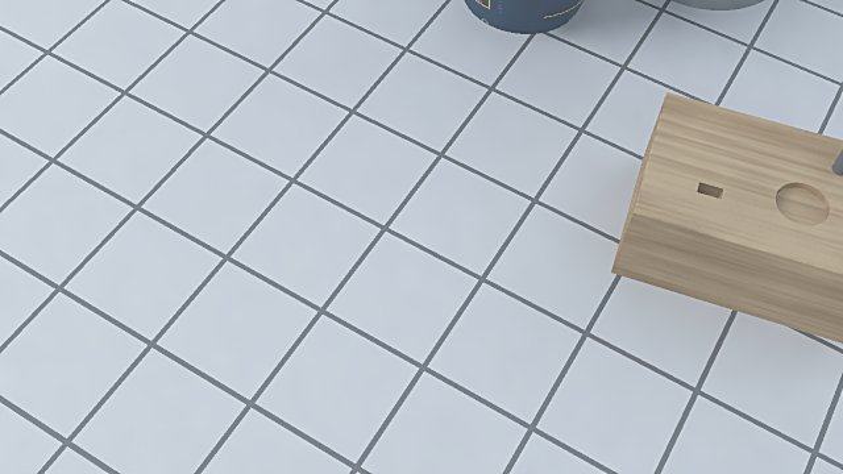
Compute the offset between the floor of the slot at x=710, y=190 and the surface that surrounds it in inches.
0.2
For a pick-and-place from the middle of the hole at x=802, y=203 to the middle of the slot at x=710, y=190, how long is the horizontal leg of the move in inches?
1.3
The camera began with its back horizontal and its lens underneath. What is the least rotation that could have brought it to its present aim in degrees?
34
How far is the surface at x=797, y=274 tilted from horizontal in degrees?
90
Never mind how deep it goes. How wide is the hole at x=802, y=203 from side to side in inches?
0.8
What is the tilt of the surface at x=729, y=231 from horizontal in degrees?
1
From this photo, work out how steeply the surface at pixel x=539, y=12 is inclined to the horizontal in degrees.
78
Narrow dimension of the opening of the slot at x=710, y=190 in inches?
0.2
